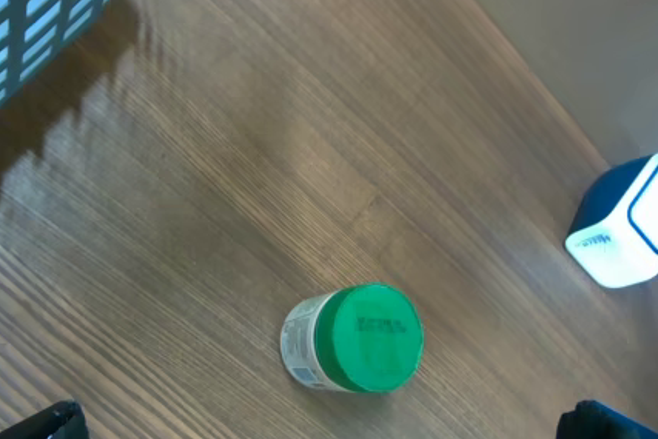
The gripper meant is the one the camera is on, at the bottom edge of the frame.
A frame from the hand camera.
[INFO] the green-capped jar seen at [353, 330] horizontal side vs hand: Right
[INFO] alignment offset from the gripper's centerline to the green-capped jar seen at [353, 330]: Right by 1.3 cm, down by 9.9 cm
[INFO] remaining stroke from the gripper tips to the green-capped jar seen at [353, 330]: 17.5 cm
